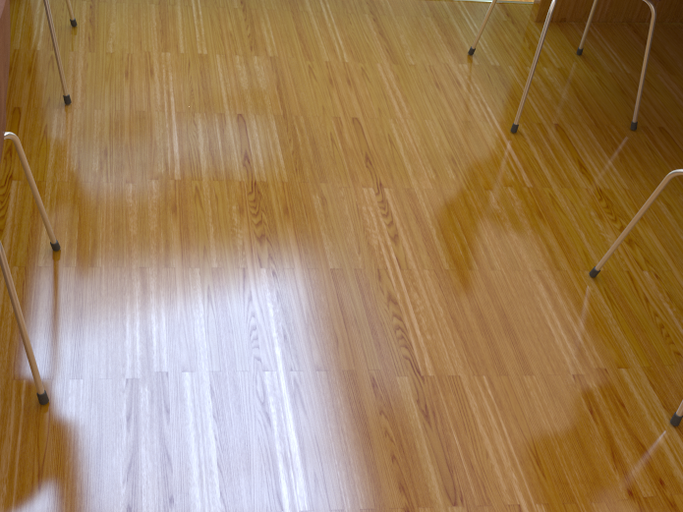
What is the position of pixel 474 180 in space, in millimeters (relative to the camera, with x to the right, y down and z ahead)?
(338, -193, 2224)

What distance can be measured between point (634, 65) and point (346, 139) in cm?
106

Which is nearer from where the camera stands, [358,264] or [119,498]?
[119,498]

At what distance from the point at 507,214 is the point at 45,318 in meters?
1.10

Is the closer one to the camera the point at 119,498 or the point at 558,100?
the point at 119,498

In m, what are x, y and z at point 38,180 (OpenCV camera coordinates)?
(-0.71, -0.18, 2.04)

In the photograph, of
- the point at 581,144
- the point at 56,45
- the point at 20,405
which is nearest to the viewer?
the point at 20,405

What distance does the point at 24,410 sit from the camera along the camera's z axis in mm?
1573

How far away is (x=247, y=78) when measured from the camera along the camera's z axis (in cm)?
246

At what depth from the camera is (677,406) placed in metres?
1.75

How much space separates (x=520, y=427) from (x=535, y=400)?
0.08 m

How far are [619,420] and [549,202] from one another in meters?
0.66

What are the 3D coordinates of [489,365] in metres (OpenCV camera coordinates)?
(0.30, 0.22, 1.78)

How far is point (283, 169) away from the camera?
2170 millimetres

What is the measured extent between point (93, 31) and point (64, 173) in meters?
0.67

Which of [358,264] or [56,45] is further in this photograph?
[56,45]

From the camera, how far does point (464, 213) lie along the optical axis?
2.12 m

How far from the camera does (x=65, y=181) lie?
2045mm

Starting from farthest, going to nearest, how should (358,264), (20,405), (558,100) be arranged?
(558,100), (358,264), (20,405)

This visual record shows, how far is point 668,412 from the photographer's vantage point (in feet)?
5.71

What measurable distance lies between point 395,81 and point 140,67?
732mm

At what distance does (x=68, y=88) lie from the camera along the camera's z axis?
232 cm

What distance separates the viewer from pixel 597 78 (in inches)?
105
